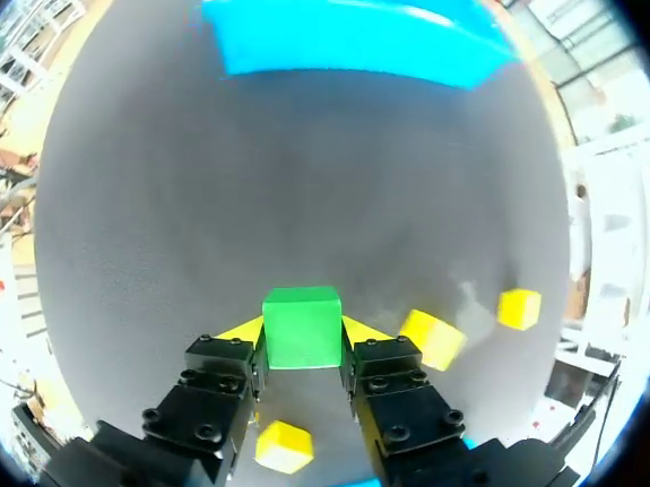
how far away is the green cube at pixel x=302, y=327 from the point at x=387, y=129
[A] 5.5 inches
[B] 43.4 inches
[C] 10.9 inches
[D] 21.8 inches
[A]
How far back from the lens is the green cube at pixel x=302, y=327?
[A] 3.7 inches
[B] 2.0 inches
[A]
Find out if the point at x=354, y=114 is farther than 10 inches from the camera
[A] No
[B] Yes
[A]
